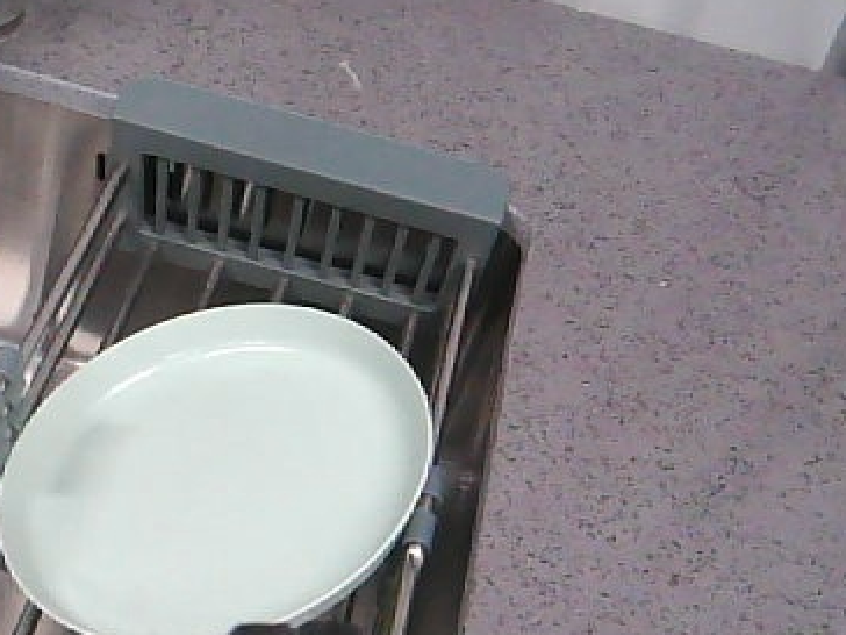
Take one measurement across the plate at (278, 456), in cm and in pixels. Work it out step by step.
Actual span ~ 18.0 cm
Opposite edges: (0, 544), (429, 410)
Span in pixels = sqrt((429 - 0)**2 + (544 - 410)**2) = 449 px
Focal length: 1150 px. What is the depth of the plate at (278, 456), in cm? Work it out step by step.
Distance = focal length * actual span / span in pixels = 1150 * 18.0 / 449 = 46.1 cm
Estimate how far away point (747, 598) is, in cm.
42.8
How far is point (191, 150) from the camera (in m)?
0.544
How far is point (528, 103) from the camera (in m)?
0.592
